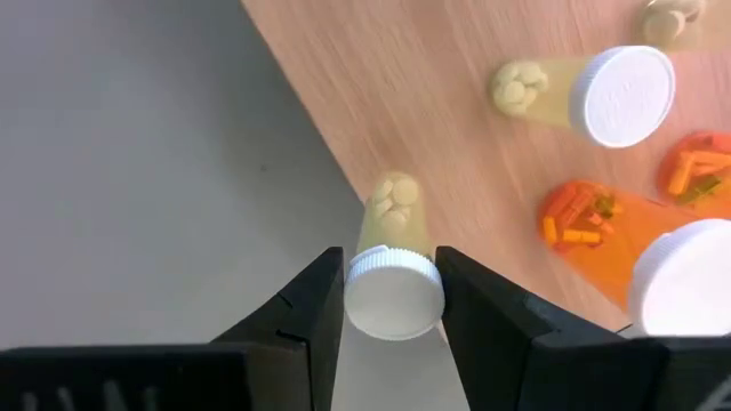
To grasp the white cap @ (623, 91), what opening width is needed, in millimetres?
27 mm
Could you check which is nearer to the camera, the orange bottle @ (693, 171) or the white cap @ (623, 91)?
the white cap
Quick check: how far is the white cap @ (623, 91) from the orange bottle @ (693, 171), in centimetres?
11.1 cm
